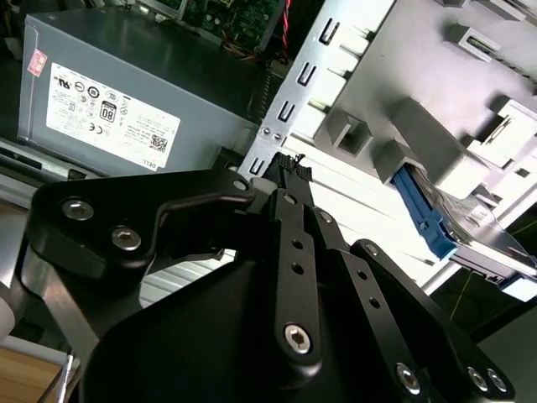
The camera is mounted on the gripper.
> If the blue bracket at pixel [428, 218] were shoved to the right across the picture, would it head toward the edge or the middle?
the edge
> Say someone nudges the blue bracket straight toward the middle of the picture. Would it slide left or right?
left
